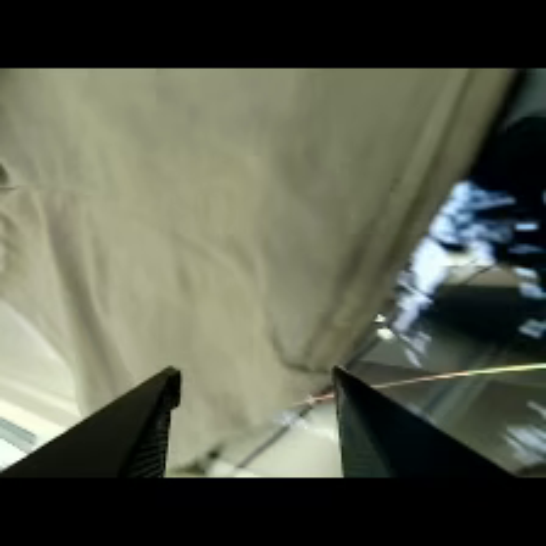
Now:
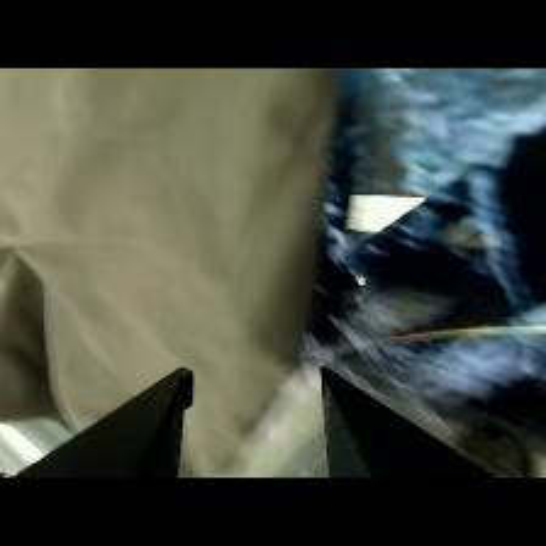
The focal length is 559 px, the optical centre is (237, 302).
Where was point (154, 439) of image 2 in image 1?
on the gripper
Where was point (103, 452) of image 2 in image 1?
on the gripper
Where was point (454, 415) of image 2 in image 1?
on the gripper
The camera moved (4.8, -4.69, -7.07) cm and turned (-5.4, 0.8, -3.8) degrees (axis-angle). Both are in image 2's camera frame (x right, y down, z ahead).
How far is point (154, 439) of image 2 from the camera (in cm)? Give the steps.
Match in image 1: it moves with the camera, so can't triangulate
Estimated depth ≈ 13.1 cm
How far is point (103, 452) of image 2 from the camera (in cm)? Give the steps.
Match in image 1: it moves with the camera, so can't triangulate
Estimated depth ≈ 11.5 cm
